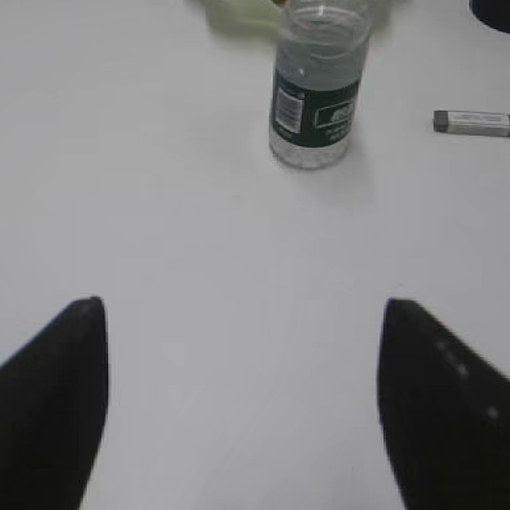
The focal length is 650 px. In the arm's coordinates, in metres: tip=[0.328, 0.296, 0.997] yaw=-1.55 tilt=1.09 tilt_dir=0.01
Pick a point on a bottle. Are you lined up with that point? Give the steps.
Bottle: pixel (327, 23)
Where the gripper would land if lowered vertically: below the image
Error right in the image ≈ 0.056 m
Error up in the image ≈ 0.260 m
Image right, in the arm's axes = (cos(yaw), sin(yaw)) = (cos(-1.55), sin(-1.55)) = (0.021, -1.000)
Image up, in the arm's axes = (-sin(yaw), cos(yaw)) = (1.000, 0.021)
Move = error right · image right + error up · image up = 0.056 · (0.021, -1.000) + 0.260 · (1.000, 0.021) = (0.261, -0.051) m
Target = tip + move = (0.328, 0.296) + (0.261, -0.051) = (0.589, 0.245) m
Distance to move = √(0.261² + (-0.051)²) = 0.266 m
Lined up (within 0.02 m)? 0.266 ≥ 0.02, so no
